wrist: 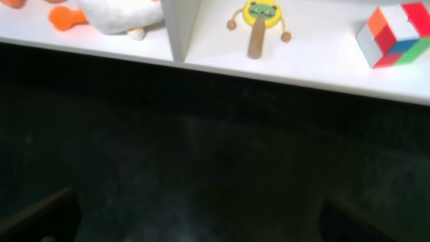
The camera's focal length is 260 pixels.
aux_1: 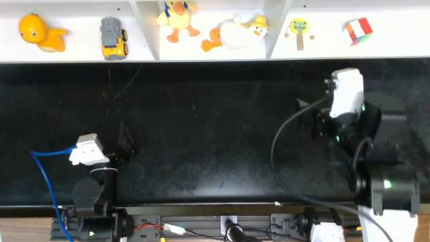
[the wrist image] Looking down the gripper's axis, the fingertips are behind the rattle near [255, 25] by 0.275m.
